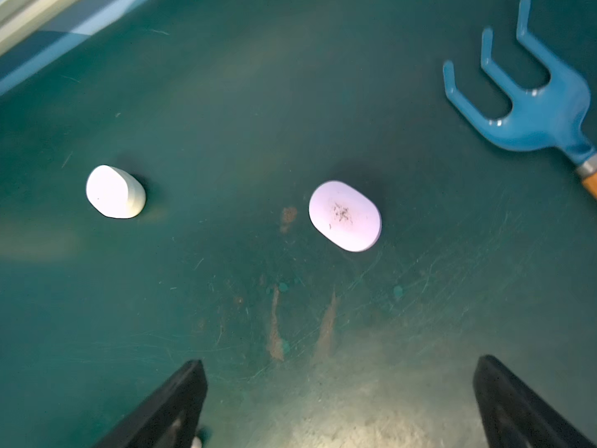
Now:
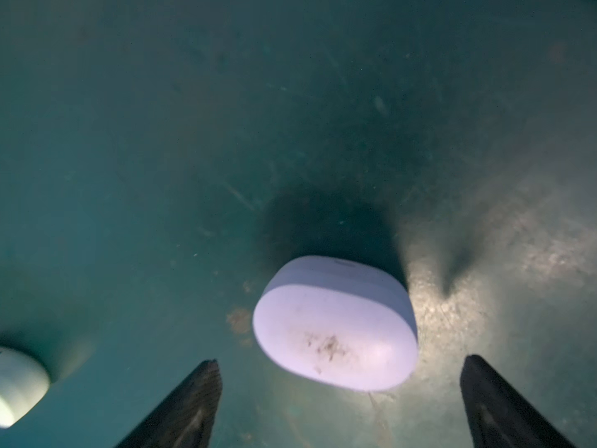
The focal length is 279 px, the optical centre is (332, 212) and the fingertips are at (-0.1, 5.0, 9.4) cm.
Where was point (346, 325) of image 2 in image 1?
[355, 205]
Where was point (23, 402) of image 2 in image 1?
[131, 205]
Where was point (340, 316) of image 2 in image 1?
[354, 200]
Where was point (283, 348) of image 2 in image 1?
[320, 208]
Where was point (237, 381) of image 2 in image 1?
[261, 252]
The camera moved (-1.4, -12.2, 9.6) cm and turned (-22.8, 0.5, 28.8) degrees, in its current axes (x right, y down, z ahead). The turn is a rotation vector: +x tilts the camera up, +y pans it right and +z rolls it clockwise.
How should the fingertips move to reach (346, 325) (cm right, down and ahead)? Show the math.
Match in image 1: (355, 205)
Lens distortion: small
Without the rotation = (355, 205) rotated by (22.8, -0.5, -28.8) degrees = (318, 80)
Shift in y = 80 - 325 = -245 px
Pixels from centre = 80 - 212 = -132 px
Depth = (focal length * move down - pixels from centre * move ahead) / shift = (279 * (-12.2) - (-132) * 9.6) / (-245) = (-3403.8 - (-1267.2)) / (-245) = -2136.6 / (-245) = 8.7 cm
Right of the camera ~ 0.4 cm
Down from the camera ~ 3.3 cm
Offset = (right, down, depth) - fingertips = (0.4, 3.3, 8.7) - (-0.1, 5.0, 9.4) = (0.5, -1.7, -0.7) cm
Would the fingertips close on that exact spot? no
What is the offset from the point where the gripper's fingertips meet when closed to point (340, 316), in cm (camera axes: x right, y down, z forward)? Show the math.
Match in image 1: (354, 200)
Lens distortion: small
Without the rotation = (354, 200) rotated by (22.8, -0.5, -28.8) degrees = (315, 75)
Shift in y = 75 - 316 = -241 px
Pixels from centre = 75 - 212 = -137 px
Depth = (focal length * move down - pixels from centre * move ahead) / shift = (279 * (-12.2) - (-137) * 9.6) / (-241) = (-3403.8 - (-1315.2)) / (-241) = -2088.6 / (-241) = 8.7 cm
Right of the camera ~ 0.2 cm
Down from the camera ~ 3.0 cm
Offset = (right, down, depth) - fingertips = (0.2, 3.0, 8.7) - (-0.1, 5.0, 9.4) = (0.3, -2.0, -0.7) cm
Would the fingertips close on that exact spot? no
